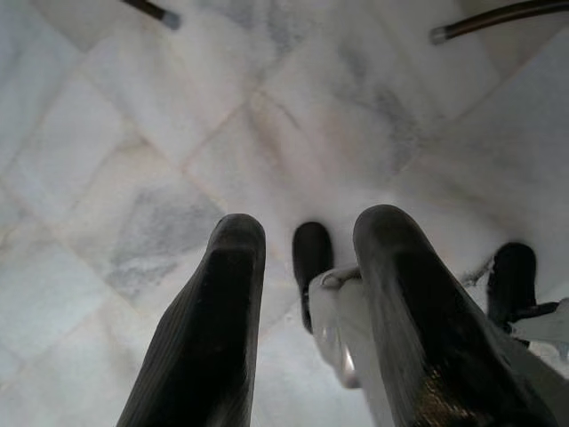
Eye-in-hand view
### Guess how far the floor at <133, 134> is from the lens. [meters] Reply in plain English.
The range from the camera to the floor at <133, 134> is 0.668 metres.

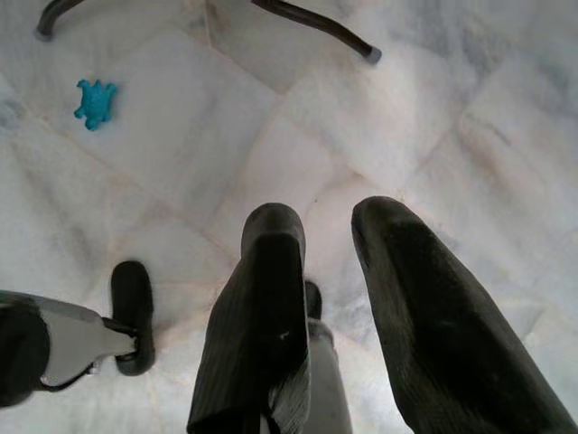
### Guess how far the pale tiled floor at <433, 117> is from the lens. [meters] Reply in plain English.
The range from the camera to the pale tiled floor at <433, 117> is 0.669 metres.

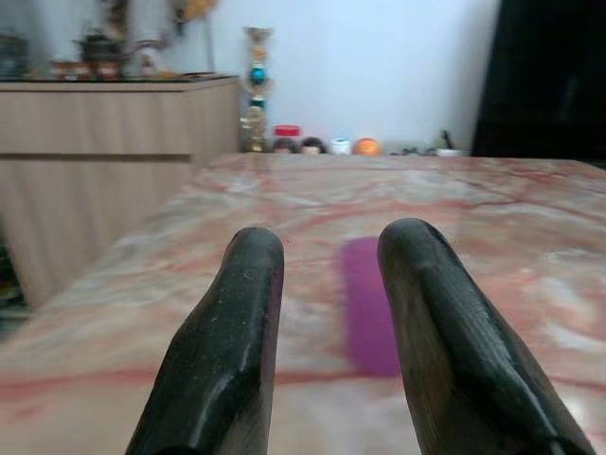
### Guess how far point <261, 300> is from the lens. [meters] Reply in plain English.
The range from the camera to point <261, 300> is 0.069 metres.

